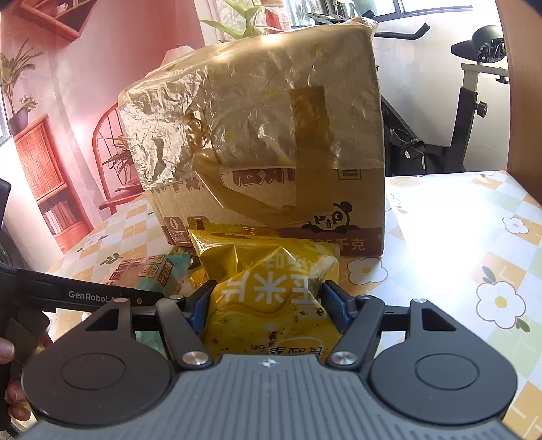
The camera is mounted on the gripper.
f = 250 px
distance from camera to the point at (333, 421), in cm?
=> 3.6 cm.
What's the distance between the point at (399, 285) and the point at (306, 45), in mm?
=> 213 mm.
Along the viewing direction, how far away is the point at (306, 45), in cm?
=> 15.3 cm.
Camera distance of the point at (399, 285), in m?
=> 0.200 m.
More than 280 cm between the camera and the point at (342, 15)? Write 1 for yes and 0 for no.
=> 0
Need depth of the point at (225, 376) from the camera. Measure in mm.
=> 50 mm.
